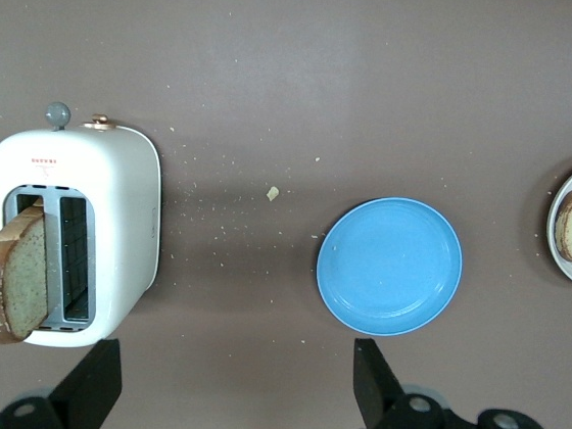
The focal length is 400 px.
(1) Between the plate near <390, 256> and the bread slice near <11, 275>, which is further from where the shot was taken?
Solution: plate
(2) What would you say the width of the plate near <390, 256> is? Report lengths in cm. Round it.
Solution: 20
(3) Measure the plate near <390, 256> to the bread slice near <11, 275>, straight line. Report lengths in cm. Round it.
Solution: 44
(4) what is distance of the white toaster near <93, 172> to the camera
Report lengths in cm. Round it.
Solution: 37
